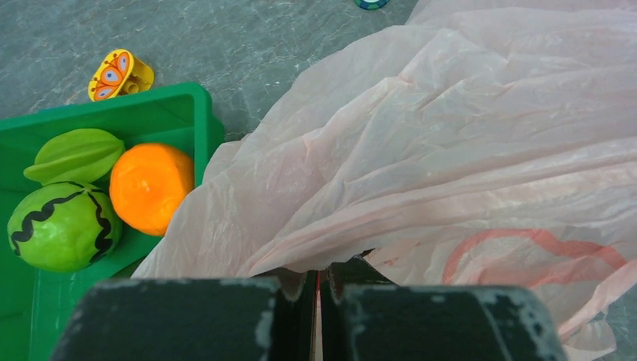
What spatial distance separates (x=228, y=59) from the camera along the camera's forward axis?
34.9 centimetres

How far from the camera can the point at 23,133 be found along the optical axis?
0.32m

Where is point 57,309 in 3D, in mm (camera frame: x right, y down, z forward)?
(-271, 129, 327)

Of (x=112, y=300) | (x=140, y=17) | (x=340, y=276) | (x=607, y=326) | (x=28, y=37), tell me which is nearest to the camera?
(x=112, y=300)

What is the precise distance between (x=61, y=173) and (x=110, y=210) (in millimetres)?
70

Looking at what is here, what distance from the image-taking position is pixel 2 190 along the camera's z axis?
32.0 centimetres

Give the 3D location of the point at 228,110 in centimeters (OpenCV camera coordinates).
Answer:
(-9.9, -7.4, 33.7)

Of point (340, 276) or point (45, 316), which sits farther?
point (45, 316)

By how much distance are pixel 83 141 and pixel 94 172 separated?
32mm

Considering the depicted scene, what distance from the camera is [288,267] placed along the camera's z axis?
88mm

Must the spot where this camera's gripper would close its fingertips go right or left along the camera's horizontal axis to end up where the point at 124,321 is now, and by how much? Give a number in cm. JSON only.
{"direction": "left", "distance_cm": 1.7}

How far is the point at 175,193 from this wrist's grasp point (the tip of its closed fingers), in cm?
17.1

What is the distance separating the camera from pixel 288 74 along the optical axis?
0.33 metres

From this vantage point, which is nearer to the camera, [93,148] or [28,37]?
[93,148]

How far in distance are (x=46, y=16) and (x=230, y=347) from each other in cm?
55.7

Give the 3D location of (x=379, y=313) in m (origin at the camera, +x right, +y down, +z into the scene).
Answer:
(0.005, 0.013, 0.031)

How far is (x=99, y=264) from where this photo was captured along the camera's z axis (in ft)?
1.08

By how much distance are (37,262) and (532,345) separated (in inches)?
13.79

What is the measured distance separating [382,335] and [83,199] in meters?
0.33

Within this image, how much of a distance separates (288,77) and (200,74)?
3.95 inches

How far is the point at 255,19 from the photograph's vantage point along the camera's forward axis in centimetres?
35.2

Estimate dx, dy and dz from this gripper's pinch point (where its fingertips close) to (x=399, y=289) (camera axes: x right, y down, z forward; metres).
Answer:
(0.010, -0.007, -0.116)

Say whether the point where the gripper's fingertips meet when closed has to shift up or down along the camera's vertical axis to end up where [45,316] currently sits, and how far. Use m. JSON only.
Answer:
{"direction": "down", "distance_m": 0.118}

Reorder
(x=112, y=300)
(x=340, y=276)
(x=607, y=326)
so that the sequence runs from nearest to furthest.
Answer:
(x=112, y=300) → (x=340, y=276) → (x=607, y=326)

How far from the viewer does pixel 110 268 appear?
1.066 ft

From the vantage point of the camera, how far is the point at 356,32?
1.076 ft
